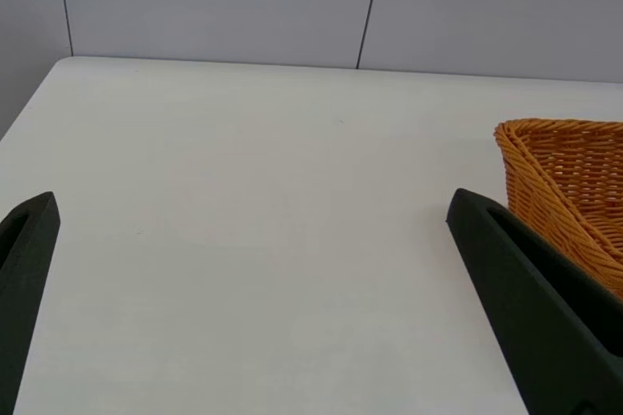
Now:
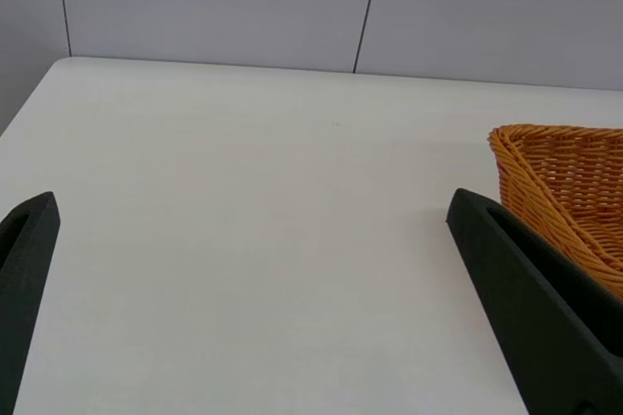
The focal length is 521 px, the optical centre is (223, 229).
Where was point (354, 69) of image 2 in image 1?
[358, 65]
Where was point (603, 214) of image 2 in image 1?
[611, 208]
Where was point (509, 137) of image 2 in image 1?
[515, 131]
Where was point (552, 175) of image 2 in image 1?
[559, 170]
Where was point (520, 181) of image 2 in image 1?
[527, 176]
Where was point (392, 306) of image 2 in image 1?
[397, 304]
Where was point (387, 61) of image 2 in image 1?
[390, 57]
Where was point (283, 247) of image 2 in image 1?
[287, 245]
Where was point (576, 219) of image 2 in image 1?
[584, 214]
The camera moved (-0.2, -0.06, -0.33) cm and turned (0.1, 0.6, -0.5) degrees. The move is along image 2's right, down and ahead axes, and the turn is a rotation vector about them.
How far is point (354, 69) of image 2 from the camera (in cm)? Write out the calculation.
In image 1: (358, 65)
Lens distortion: small
With the camera's turn undone = (358, 65) rotated by (-0.1, -0.6, 0.5) degrees = (354, 68)
Shift in y = 68 - 69 = -1 px, too small to triangulate
Depth by eye ≈ 69.1 cm
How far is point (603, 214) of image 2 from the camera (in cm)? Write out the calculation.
In image 1: (611, 208)
Lens distortion: small
With the camera's turn undone = (611, 208) rotated by (-0.1, -0.6, 0.5) degrees = (603, 212)
Shift in y = 212 - 214 = -2 px, too small to triangulate
Depth by eye ≈ 47.5 cm
